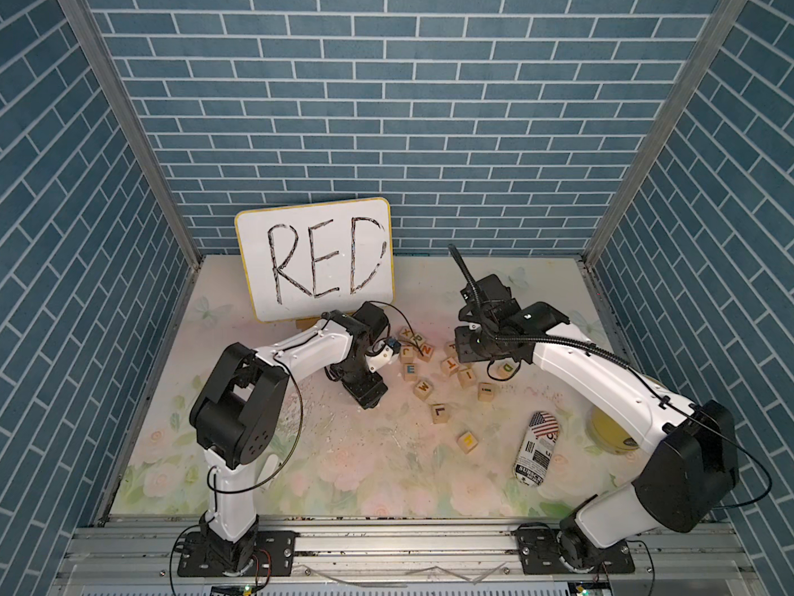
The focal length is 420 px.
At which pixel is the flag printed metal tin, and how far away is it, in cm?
(543, 429), 87.6 cm
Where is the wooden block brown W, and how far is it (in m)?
(422, 388), 0.937 m
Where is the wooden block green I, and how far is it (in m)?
(486, 389), 0.938 m
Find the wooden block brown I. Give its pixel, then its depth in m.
(466, 377), 0.960 m
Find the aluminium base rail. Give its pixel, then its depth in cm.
(345, 571), 74.4 cm
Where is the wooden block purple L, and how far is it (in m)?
(440, 413), 0.897 m
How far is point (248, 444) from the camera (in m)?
0.497
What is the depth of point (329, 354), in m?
0.638
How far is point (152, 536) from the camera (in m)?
0.781
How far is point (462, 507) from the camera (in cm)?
80.9
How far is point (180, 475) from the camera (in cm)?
84.3
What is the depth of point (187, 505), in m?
0.810
